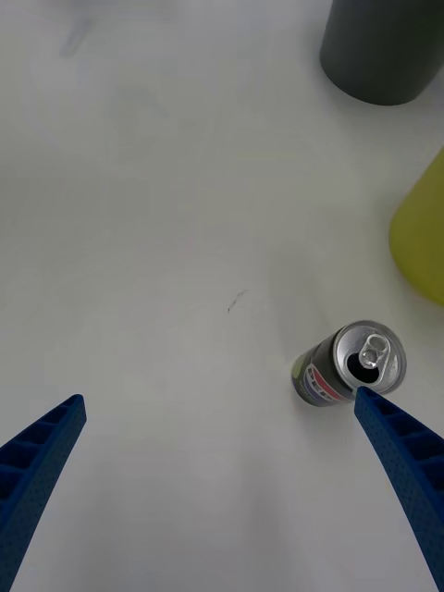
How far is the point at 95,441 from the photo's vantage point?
29.1 cm

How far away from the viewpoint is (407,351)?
1.171ft

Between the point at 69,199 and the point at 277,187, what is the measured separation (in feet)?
0.73

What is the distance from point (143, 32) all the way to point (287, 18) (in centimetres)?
20.9

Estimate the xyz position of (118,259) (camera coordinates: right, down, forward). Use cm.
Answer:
(-9.5, -3.8, 34.7)

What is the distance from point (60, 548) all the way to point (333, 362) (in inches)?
9.44

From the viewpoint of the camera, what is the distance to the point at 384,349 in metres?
0.24

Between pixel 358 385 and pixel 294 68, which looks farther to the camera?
pixel 294 68

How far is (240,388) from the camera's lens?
0.32 meters

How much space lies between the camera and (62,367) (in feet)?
1.01

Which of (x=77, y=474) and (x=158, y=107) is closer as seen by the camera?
(x=77, y=474)

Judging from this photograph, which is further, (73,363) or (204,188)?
(204,188)

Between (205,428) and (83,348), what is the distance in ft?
0.41

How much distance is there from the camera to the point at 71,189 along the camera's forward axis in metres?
0.37

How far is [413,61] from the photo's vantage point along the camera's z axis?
41.4cm

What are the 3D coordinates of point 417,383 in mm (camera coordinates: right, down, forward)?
(192, 81, 346)

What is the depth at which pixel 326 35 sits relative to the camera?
0.47m

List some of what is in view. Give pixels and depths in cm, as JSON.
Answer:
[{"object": "can", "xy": [350, 365], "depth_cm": 24.0}]
